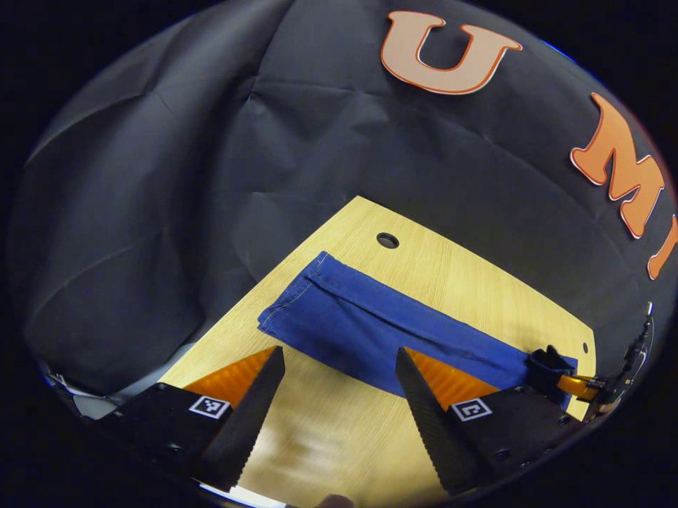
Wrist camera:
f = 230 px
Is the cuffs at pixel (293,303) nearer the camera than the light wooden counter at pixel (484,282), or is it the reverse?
the cuffs
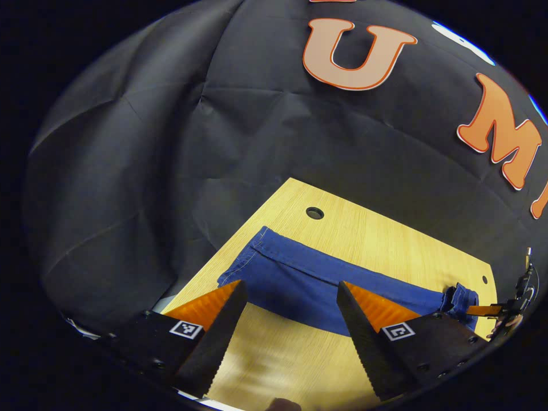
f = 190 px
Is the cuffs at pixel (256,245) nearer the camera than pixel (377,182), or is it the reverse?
the cuffs at pixel (256,245)
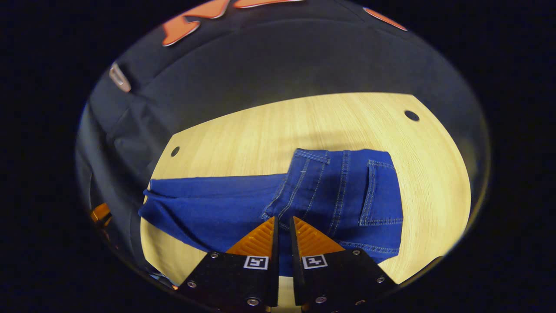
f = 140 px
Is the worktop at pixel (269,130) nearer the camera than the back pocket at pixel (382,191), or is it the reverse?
the back pocket
